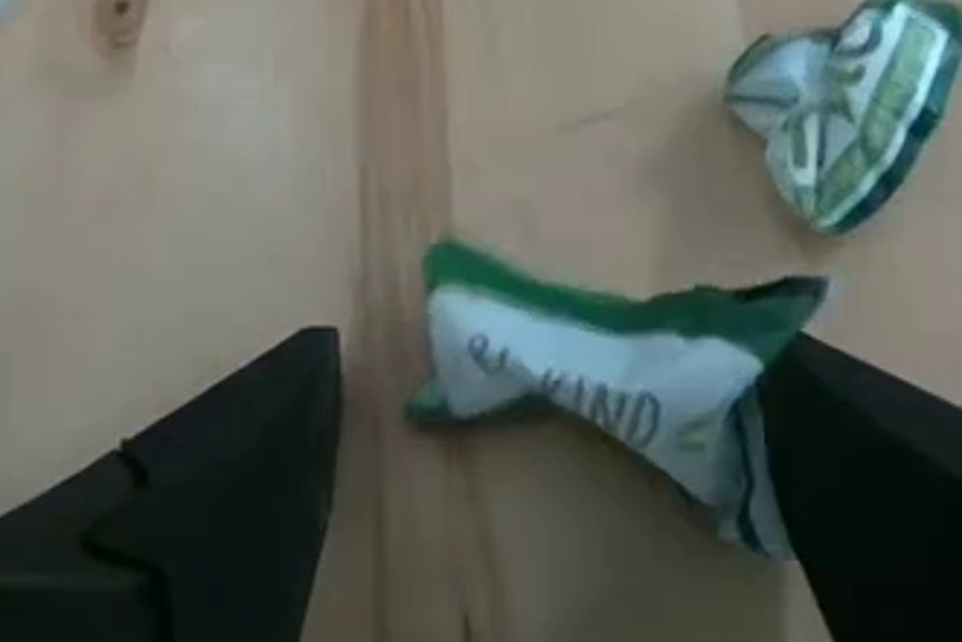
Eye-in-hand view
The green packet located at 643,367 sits 1.0 centimeters from the gripper's fingertips.
